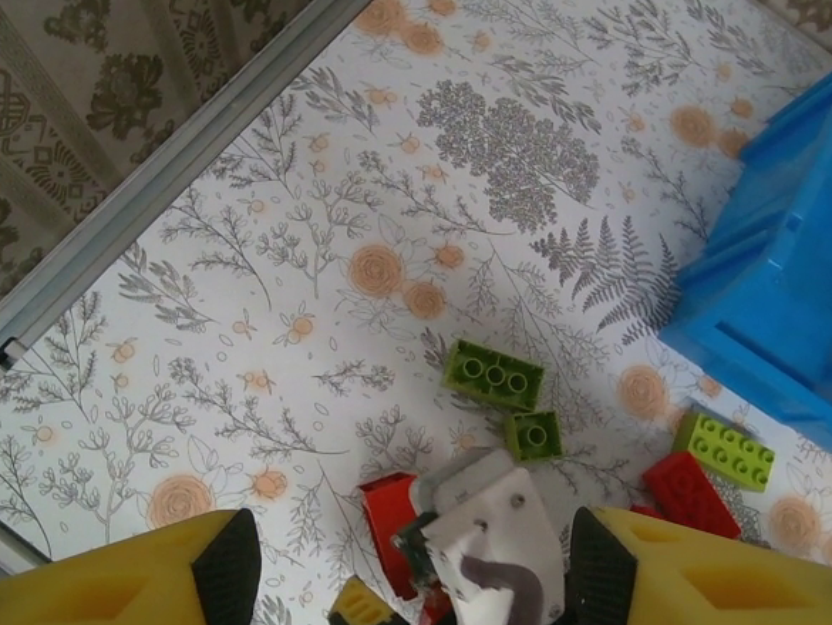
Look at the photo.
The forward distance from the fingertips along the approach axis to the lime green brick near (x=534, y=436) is 24cm.
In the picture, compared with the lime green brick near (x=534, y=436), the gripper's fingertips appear lower.
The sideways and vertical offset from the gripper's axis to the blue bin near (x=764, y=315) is 28cm to the right and 11cm down.
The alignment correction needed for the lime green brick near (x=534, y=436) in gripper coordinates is 9cm to the right and 16cm down.
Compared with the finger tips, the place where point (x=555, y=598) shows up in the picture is lower.
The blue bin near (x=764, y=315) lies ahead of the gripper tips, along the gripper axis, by 33cm.
